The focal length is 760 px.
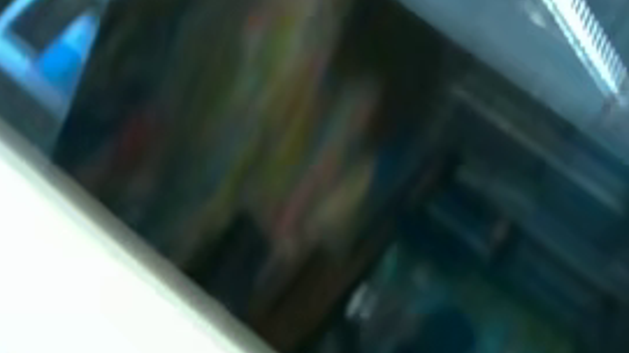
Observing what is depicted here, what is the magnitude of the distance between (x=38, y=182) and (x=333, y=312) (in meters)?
1.464

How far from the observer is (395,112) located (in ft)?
7.728

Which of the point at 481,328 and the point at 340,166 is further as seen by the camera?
the point at 340,166

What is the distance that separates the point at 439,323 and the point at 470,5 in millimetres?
939

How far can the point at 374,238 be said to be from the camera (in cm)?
227.1

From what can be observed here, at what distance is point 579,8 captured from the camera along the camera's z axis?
214.3 centimetres

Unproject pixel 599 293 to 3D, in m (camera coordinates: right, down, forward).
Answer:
(0.838, 0.344, 2.149)

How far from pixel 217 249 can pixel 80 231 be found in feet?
4.849

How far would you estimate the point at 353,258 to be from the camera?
2262 millimetres

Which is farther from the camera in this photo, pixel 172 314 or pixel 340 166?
pixel 340 166

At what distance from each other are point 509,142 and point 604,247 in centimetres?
42.2

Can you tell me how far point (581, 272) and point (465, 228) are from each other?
36.3cm

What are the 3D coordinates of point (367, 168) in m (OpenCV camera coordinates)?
(0.171, -0.026, 2.326)

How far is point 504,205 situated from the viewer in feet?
7.368

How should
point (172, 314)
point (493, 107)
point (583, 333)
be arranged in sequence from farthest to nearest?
point (493, 107) > point (583, 333) > point (172, 314)

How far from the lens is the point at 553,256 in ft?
7.191

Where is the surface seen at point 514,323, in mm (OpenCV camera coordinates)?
(582, 426, 2159)

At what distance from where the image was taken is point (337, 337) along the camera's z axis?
2207 mm

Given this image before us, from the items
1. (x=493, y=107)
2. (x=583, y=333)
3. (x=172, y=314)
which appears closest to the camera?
(x=172, y=314)

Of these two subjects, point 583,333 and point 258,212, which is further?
point 258,212

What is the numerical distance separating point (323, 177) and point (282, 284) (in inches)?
13.54

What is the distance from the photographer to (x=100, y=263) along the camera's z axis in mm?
829

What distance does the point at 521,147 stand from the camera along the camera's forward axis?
7.474 ft
